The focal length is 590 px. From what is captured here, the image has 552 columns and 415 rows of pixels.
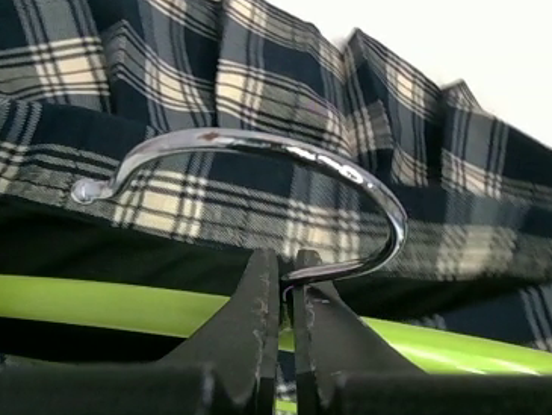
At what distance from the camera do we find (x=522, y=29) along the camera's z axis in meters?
0.539

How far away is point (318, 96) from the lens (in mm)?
386

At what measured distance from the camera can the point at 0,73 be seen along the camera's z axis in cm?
32.3

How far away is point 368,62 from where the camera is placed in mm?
419

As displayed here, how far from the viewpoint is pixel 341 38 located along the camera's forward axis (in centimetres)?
45.3

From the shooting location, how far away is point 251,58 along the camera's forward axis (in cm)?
38.1

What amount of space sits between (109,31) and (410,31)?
25.2 cm

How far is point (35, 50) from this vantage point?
33.2 cm

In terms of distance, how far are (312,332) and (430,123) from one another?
0.357 metres

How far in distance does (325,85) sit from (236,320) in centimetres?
31.4

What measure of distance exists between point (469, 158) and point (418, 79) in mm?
76

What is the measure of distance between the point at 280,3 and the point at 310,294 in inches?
14.62

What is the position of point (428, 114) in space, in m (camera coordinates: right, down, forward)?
(0.110, -0.068, 0.431)

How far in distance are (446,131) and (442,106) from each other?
30mm

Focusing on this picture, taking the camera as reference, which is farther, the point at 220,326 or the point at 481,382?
the point at 220,326

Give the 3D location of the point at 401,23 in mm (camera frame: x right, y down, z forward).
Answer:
(102, -150, 485)

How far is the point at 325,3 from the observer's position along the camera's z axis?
1.522ft

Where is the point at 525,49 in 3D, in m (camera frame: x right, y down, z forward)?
(0.223, -0.142, 0.529)

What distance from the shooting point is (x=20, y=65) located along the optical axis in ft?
1.075
